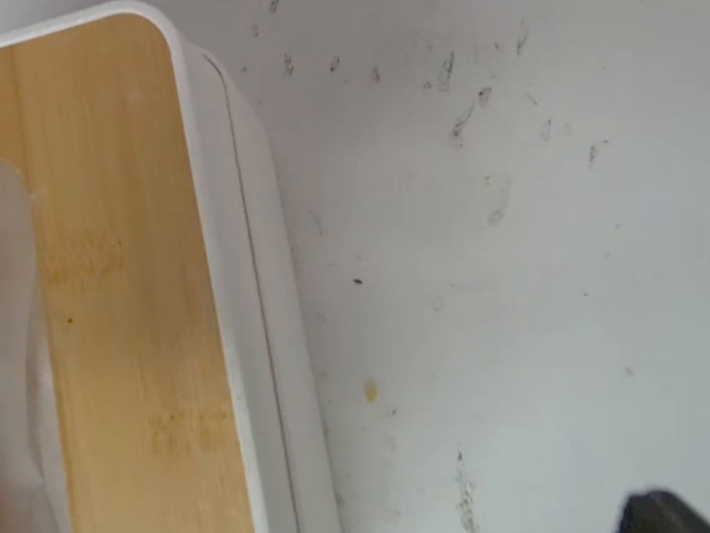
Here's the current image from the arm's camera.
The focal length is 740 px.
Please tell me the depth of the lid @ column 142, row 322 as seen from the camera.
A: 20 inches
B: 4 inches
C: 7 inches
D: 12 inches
C
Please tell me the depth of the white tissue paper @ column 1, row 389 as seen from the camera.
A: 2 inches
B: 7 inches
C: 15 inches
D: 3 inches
B
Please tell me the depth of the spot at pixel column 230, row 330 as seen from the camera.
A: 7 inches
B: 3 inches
A
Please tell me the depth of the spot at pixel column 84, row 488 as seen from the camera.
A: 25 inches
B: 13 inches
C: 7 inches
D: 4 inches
C
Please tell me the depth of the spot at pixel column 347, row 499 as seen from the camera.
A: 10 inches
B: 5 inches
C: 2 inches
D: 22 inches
A
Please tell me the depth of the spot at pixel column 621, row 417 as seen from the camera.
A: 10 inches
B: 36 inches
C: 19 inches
A
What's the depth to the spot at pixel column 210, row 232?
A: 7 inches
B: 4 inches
A
